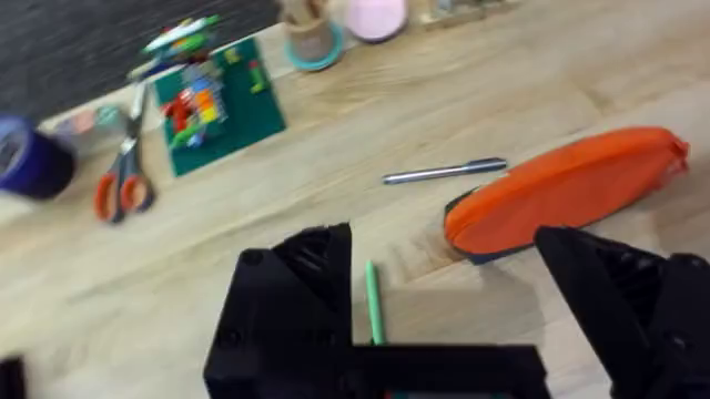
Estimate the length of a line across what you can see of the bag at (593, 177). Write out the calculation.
Real size: about 23.3 cm
Edges: (445, 237), (682, 142)
Apparent size = sqrt((682 - 445)^2 + (237 - 142)^2) = 255 px
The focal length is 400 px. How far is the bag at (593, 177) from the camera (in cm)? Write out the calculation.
Depth = focal length * real size / apparent size = 400 * 23.3 / 255 = 36.5 cm
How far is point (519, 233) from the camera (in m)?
0.389
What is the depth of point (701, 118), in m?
0.449
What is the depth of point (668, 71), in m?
0.471
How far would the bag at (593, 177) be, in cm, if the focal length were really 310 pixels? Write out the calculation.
Depth = focal length * real size / apparent size = 310 * 23.3 / 255 = 28.3 cm
